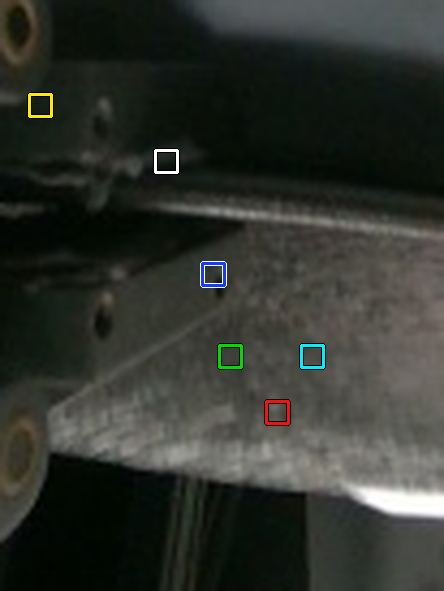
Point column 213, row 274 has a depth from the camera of 0.103 metres.
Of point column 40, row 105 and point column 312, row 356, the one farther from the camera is point column 312, row 356.
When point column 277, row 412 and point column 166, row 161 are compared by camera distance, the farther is point column 277, row 412.
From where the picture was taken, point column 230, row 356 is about 0.187 metres away.
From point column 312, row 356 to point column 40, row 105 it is 0.123 metres.
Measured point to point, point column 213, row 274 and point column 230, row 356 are 0.085 metres apart.
